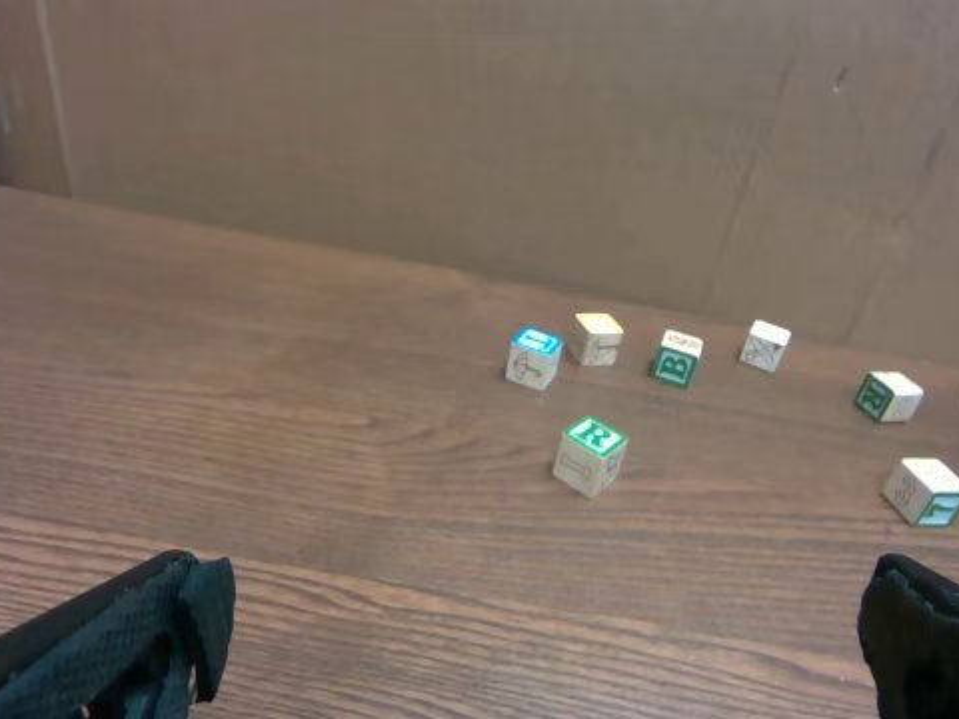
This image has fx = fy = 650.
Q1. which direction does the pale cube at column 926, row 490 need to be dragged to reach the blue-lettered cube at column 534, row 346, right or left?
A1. Left

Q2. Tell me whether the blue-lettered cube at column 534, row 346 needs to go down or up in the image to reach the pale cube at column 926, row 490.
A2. Down

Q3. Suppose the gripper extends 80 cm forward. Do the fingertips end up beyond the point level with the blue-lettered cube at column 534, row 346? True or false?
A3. True

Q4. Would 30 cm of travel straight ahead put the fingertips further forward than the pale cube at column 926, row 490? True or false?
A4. True

